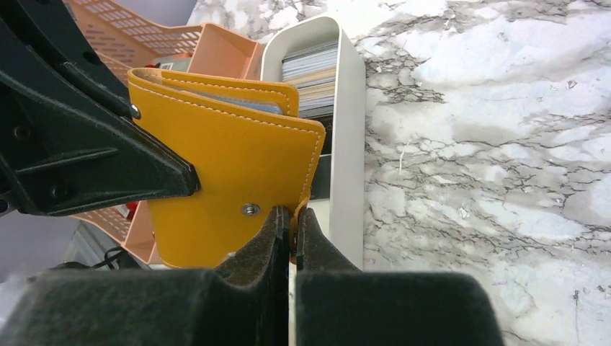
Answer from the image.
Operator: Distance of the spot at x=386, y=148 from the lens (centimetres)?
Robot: 34.6 cm.
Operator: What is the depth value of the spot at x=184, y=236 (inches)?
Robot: 6.2 in.
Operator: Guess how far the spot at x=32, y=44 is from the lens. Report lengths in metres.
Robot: 0.137 m.
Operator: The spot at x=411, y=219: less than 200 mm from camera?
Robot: No.
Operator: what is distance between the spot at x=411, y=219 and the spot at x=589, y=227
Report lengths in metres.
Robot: 0.136 m.
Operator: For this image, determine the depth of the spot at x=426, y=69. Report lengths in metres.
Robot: 0.344 m.
